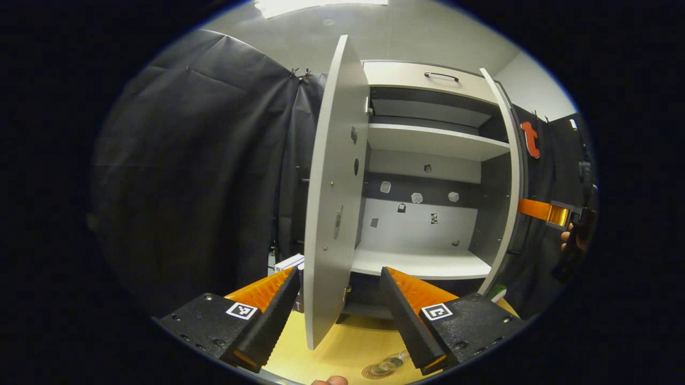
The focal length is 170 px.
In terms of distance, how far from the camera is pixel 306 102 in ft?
2.648

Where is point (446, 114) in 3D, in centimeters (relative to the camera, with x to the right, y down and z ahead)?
(39.8, -35.6, 50.1)

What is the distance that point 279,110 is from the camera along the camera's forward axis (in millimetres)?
710

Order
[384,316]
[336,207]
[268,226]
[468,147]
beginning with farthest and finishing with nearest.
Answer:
[268,226]
[468,147]
[384,316]
[336,207]

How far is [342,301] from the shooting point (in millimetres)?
372

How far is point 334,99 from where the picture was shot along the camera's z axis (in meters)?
0.186

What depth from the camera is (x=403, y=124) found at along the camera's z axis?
63.3 centimetres

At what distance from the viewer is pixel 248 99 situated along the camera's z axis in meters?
0.523

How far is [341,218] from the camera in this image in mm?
279

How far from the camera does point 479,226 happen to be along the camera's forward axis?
49.3 centimetres

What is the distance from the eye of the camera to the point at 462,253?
19.86 inches

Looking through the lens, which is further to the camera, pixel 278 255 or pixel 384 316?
pixel 278 255

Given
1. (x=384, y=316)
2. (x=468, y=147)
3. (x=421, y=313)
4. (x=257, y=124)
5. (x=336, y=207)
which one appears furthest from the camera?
(x=257, y=124)

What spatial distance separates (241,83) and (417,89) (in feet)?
2.129

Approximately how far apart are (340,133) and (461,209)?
0.613m

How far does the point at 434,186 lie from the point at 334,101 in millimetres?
571

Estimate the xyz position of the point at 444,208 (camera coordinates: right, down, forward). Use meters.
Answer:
(0.406, 0.060, 0.593)

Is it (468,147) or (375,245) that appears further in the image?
(375,245)

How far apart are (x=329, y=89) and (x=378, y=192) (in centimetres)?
53.5

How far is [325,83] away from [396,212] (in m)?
0.871

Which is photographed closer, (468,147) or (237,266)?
(468,147)

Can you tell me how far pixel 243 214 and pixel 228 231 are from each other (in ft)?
0.371

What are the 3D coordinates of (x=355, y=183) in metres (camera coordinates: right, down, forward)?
(0.025, -0.027, 0.344)
